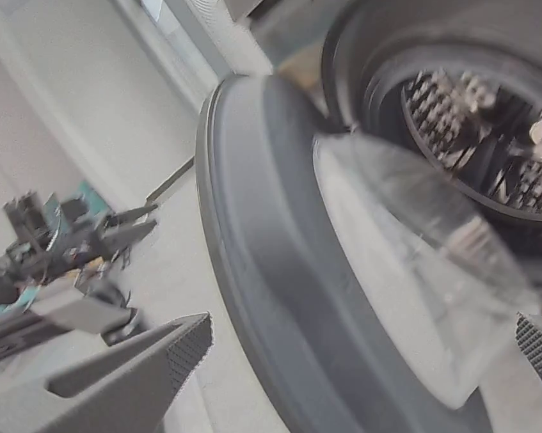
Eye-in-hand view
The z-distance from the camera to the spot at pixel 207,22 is 88.7 inches.
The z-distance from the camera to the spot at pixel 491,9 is 6.3 inches.
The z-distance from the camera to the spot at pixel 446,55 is 8.8 inches.
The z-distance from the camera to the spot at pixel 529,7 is 5.3 inches.
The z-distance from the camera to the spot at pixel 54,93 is 112.9 inches.
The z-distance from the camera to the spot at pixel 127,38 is 115.3 inches.
